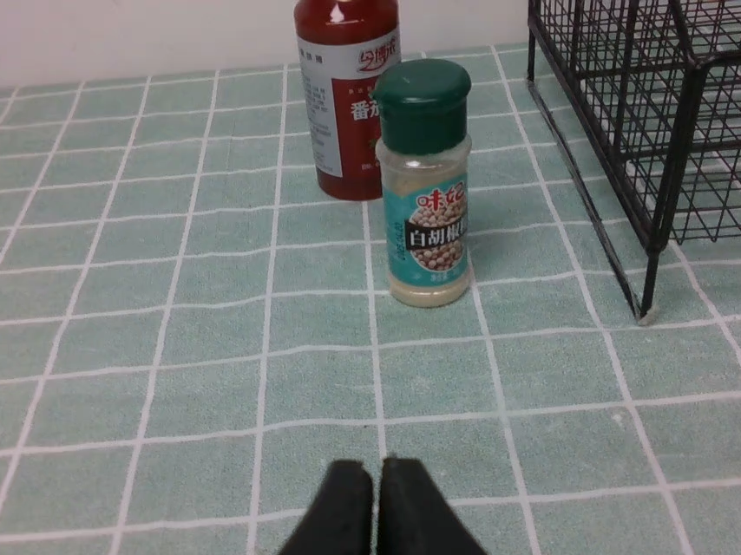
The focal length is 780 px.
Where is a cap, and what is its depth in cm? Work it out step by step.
Location: (421, 92)
Edge pixels: (378, 107), (465, 107)
Size in pixels = 465 − 378 = 87 px
Real size ≈ 3.3 cm
Distance from the camera = focal length × real size / size in pixels = 780 × 3.3 / 87 = 29.6 cm
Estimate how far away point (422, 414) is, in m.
0.309
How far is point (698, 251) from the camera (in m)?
0.374
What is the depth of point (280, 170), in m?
0.452
